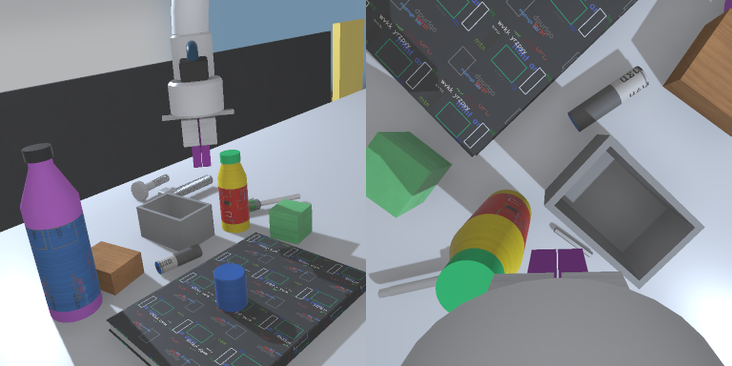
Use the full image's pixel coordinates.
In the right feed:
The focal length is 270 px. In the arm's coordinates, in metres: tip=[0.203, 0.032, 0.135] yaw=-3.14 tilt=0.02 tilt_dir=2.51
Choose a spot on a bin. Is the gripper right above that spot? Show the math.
Bin: pixel (621, 210)
Going straight down, the gripper lands at: (553, 205)
Offset right in the image ≈ 0.060 m
Offset up in the image ≈ -0.005 m
Image right, in the arm's axes = (cos(yaw), sin(yaw)) = (cos(-3.14), sin(-3.14)) = (-1.000, -0.002)
Image up, in the arm's axes = (-sin(yaw), cos(yaw)) = (0.002, -1.000)
Move = offset right * image right + offset up * image up = 0.060 * (-1.000, -0.002) + (-0.005) * (0.002, -1.000) = (-0.060, 0.005) m
Target = tip + move = (0.203, 0.032) + (-0.060, 0.005) = (0.143, 0.037) m
Length of the move = sqrt((-0.060)^2 + 0.005^2) = 0.060 m
Lined up (within 0.02 m)? 0.060 >= 0.02, so no
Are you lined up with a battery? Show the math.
Battery: pixel (608, 98)
Going straight down, the gripper lands at: (553, 205)
Offset right in the image ≈ 0.045 m
Offset up in the image ≈ 0.089 m
Image right, in the arm's axes = (cos(yaw), sin(yaw)) = (cos(-3.14), sin(-3.14)) = (-1.000, -0.002)
Image up, in the arm's axes = (-sin(yaw), cos(yaw)) = (0.002, -1.000)
Move = offset right * image right + offset up * image up = 0.045 * (-1.000, -0.002) + 0.089 * (0.002, -1.000) = (-0.045, -0.089) m
Target = tip + move = (0.203, 0.032) + (-0.045, -0.089) = (0.158, -0.057) m
Length of the move = sqrt((-0.045)^2 + (-0.089)^2) = 0.100 m
Lined up (within 0.02 m)? 0.100 >= 0.02, so no
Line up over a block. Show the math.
Block: pixel (397, 171)
Going straight down, the gripper lands at: (553, 205)
Offset right in the image ≈ -0.110 m
Offset up in the image ≈ 0.040 m
Image right, in the arm's axes = (cos(yaw), sin(yaw)) = (cos(-3.14), sin(-3.14)) = (-1.000, -0.002)
Image up, in the arm's axes = (-sin(yaw), cos(yaw)) = (0.002, -1.000)
Move = offset right * image right + offset up * image up = -0.110 * (-1.000, -0.002) + 0.040 * (0.002, -1.000) = (0.110, -0.040) m
Target = tip + move = (0.203, 0.032) + (0.110, -0.040) = (0.313, -0.008) m
Length of the move = sqrt(0.110^2 + (-0.040)^2) = 0.117 m
Lined up already (within 0.02 m)? 0.117 >= 0.02, so no
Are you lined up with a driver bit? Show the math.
Driver bit: pixel (573, 241)
Going straight down, the gripper lands at: (553, 205)
Offset right in the image ≈ 0.017 m
Offset up in the image ≈ -0.032 m
Image right, in the arm's axes = (cos(yaw), sin(yaw)) = (cos(-3.14), sin(-3.14)) = (-1.000, -0.002)
Image up, in the arm's axes = (-sin(yaw), cos(yaw)) = (0.002, -1.000)
Move = offset right * image right + offset up * image up = 0.017 * (-1.000, -0.002) + (-0.032) * (0.002, -1.000) = (-0.017, 0.032) m
Target = tip + move = (0.203, 0.032) + (-0.017, 0.032) = (0.186, 0.064) m
Length of the move = sqrt((-0.017)^2 + 0.032^2) = 0.036 m
Lined up (within 0.02 m)? 0.036 >= 0.02, so no
